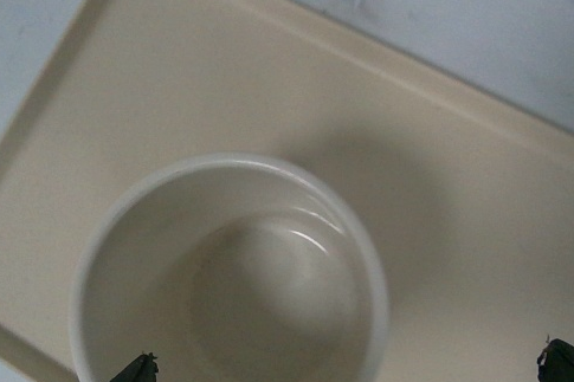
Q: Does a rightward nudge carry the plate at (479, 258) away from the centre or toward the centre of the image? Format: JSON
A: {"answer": "away from the centre"}
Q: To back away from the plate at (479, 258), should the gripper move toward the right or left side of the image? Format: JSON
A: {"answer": "left"}
